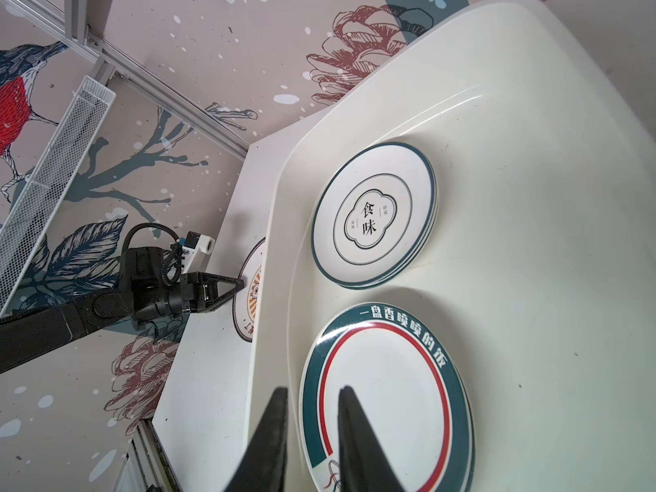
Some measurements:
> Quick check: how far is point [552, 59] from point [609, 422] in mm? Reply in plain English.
Looks like 231 millimetres.
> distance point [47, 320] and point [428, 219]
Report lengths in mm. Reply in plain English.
Roughly 513 millimetres in a straight line.
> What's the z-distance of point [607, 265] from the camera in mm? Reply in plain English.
About 209 millimetres from the camera.
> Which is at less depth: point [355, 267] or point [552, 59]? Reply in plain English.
Point [552, 59].
